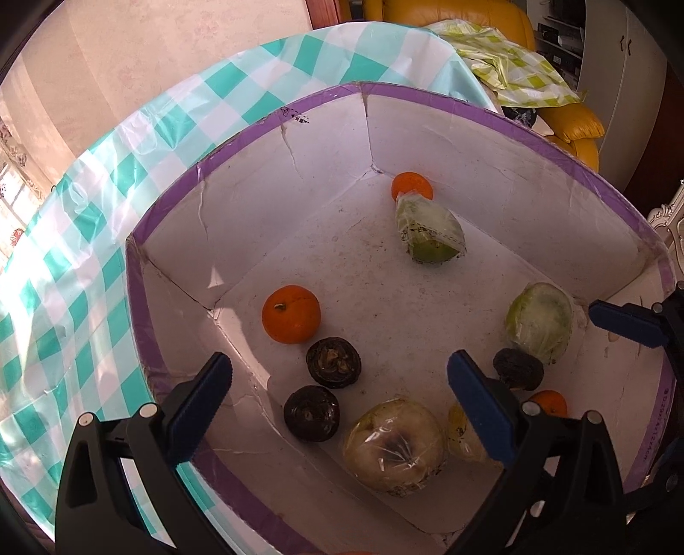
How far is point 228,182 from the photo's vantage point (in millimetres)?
184

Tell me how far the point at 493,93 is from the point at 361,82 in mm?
698

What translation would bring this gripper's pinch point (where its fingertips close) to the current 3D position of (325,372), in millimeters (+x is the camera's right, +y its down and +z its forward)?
(-10, 27, 39)

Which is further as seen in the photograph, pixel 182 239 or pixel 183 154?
pixel 183 154

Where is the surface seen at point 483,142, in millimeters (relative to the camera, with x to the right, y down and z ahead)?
(112, -108, 163)

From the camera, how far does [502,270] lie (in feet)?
0.673

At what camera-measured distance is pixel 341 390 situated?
7.13 inches

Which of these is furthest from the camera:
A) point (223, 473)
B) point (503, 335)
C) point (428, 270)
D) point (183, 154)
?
point (183, 154)

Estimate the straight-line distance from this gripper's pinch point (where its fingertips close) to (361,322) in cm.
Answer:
7.5

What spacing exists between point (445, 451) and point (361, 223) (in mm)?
206

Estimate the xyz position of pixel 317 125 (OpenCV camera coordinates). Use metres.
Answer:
(-0.021, -0.140, 0.208)

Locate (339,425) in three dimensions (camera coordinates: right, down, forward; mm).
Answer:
(-1, 104, 169)

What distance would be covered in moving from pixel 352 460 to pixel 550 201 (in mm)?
226

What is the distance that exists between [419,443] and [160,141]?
495 millimetres

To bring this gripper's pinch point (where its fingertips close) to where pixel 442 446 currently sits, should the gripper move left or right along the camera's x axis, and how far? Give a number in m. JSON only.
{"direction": "right", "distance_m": 0.060}

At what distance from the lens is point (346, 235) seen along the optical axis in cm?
24.6

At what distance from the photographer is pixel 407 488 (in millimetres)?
115

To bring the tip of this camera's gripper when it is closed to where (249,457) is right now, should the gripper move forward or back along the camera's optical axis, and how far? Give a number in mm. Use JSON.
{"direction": "back", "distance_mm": 32}

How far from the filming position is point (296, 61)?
0.280 m

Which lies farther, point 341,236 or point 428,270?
point 341,236

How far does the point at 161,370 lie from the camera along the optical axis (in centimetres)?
9.6

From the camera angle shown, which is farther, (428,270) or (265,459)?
(428,270)

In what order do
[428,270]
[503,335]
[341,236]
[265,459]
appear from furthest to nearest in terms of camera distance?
1. [341,236]
2. [428,270]
3. [503,335]
4. [265,459]

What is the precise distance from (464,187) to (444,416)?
19.3cm

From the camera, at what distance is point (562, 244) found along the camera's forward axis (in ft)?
0.516

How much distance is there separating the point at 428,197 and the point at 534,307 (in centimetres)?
13.6

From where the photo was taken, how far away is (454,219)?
0.688 feet
